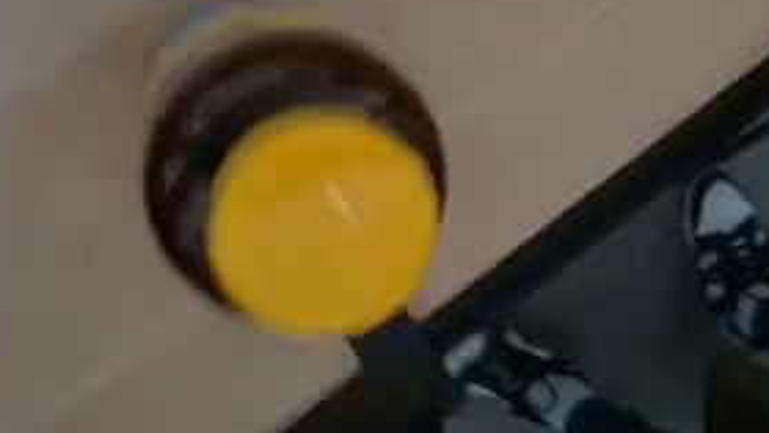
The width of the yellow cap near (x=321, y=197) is 0.047 m.
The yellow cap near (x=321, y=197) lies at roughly 0.181 m from the camera.
